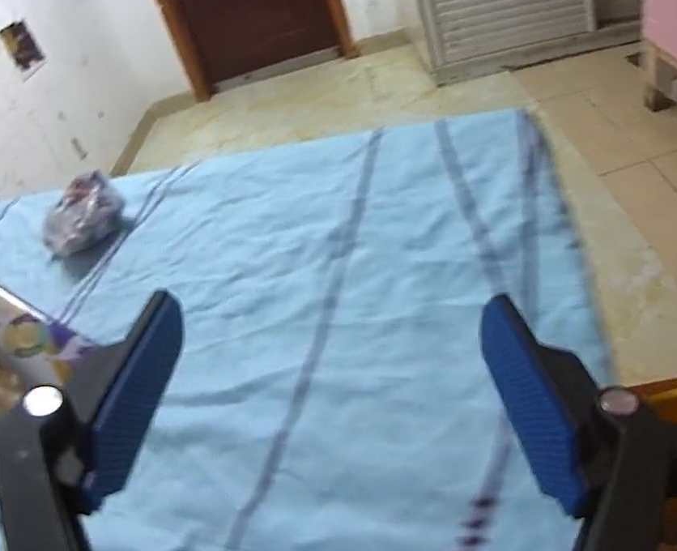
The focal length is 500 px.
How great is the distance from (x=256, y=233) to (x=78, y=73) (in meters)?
2.12

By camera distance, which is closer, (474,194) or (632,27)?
(474,194)

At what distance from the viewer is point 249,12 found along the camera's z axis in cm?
226.7

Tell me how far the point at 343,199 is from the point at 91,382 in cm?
21.4

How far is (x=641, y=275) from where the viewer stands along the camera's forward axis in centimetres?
104.4

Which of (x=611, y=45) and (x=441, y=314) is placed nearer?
(x=441, y=314)

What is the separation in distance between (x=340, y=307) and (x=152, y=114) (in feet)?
8.76

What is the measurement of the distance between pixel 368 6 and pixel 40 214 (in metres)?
2.32

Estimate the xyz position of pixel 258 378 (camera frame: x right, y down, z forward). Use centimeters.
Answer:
(-3.4, 4.6, 21.3)

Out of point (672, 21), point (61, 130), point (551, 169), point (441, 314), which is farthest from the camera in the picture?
point (61, 130)

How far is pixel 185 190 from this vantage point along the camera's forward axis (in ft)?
1.13

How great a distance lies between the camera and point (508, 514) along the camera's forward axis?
0.476 ft

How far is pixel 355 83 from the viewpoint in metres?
2.18

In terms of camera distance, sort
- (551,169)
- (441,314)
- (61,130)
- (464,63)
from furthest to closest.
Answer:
1. (464,63)
2. (61,130)
3. (551,169)
4. (441,314)

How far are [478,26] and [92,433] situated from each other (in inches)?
81.09

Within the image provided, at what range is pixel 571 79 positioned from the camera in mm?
1717

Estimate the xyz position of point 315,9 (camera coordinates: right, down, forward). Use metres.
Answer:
(-0.116, -1.339, 2.271)

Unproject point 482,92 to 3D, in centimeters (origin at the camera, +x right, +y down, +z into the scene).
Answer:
(57.9, -70.9, 183.0)

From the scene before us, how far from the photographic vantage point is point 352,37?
7.761 feet

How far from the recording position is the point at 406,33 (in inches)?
88.12

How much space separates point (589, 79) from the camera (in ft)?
5.52

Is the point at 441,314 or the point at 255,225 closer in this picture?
the point at 441,314

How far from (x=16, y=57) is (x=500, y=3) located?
6.281 ft
